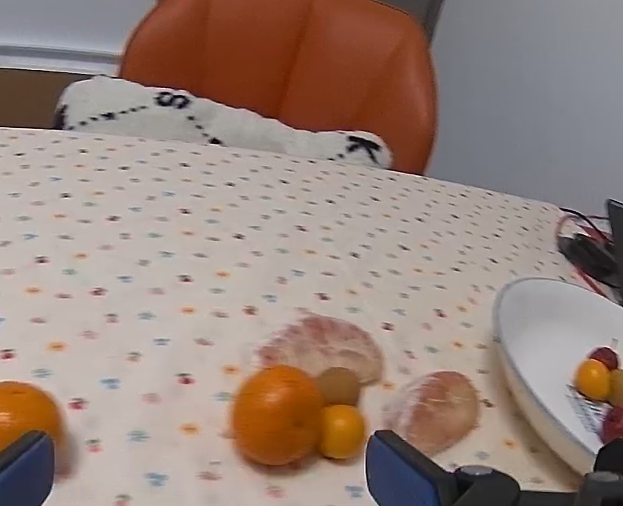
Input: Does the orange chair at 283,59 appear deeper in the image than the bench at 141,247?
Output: Yes
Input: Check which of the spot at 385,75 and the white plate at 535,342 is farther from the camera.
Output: spot at 385,75
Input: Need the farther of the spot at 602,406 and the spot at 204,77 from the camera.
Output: spot at 204,77
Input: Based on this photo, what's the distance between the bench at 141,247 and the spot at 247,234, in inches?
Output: 3.2
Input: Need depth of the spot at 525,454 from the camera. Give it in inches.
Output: 11.8
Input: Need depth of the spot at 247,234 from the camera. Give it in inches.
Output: 16.4
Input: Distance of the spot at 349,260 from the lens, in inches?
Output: 16.8
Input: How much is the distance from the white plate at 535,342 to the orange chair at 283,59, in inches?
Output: 25.2
